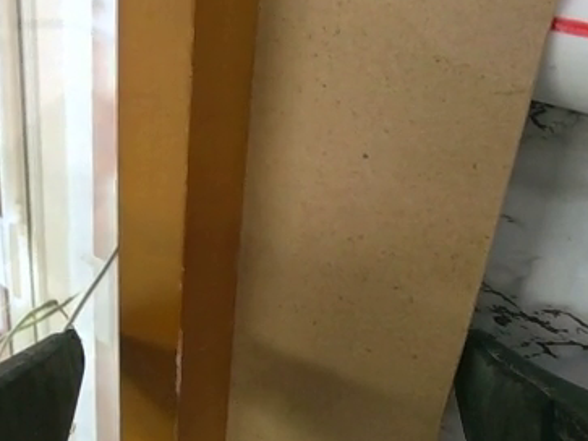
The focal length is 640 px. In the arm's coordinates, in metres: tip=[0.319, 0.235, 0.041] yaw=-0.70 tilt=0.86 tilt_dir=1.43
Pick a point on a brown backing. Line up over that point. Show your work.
Brown backing: at (405, 15)
Going straight down, the gripper lands at: (269, 343)
Error right in the picture ≈ 0.036 m
Error up in the picture ≈ 0.069 m
Picture right, in the arm's axes = (cos(yaw), sin(yaw)) = (cos(-0.70), sin(-0.70)) = (0.765, -0.644)
Picture up, in the arm's axes = (-sin(yaw), cos(yaw)) = (0.644, 0.765)
Move = error right × picture right + error up × picture up = 0.036 × (0.765, -0.644) + 0.069 × (0.644, 0.765) = (0.072, 0.030) m
New position = tip + move = (0.319, 0.235) + (0.072, 0.030) = (0.391, 0.265) m
Length of the move = √(0.072² + 0.030²) = 0.078 m
Lined up before moving (within 0.02 m)? 0.078 ≥ 0.02, so no
